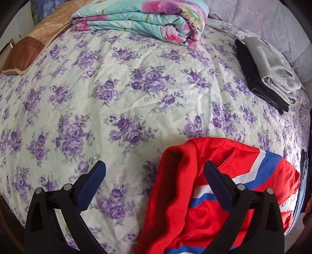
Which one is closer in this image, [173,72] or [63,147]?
[63,147]

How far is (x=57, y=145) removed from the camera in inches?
5.28

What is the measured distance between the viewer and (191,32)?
0.211 m

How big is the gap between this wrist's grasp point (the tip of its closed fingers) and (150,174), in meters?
0.027

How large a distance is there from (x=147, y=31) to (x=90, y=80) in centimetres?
20.0

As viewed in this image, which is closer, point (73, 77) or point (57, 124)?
point (57, 124)

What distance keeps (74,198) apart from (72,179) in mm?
92

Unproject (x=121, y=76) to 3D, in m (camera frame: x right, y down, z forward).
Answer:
(-0.057, -0.091, 0.189)

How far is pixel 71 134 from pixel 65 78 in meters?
0.123

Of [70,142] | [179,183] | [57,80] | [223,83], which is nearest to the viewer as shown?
[179,183]

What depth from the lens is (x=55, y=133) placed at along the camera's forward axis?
0.139 meters

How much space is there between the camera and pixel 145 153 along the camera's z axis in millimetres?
153

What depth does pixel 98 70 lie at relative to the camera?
7.37 inches

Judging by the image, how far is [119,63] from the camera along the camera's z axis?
199 mm

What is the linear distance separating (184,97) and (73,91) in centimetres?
19.1

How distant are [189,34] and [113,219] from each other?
0.389 metres

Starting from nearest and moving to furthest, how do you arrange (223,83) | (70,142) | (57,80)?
(70,142)
(57,80)
(223,83)

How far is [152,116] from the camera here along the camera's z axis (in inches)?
6.78

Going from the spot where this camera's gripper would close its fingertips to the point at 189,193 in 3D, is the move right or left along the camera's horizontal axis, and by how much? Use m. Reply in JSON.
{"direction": "right", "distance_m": 0.042}

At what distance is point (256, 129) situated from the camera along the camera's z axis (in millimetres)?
212

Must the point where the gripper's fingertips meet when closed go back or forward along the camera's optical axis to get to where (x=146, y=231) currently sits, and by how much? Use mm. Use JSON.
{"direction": "back", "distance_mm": 23}

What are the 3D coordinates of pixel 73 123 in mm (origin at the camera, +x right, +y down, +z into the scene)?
(-121, -8, 150)

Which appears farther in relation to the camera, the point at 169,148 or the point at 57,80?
the point at 57,80

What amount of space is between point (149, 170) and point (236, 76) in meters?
0.340

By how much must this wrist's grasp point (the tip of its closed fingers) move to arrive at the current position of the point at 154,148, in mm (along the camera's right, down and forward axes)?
(1, -9, 26)

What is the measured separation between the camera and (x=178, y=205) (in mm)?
117

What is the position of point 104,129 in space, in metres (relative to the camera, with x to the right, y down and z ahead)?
(-0.068, 0.001, 0.155)
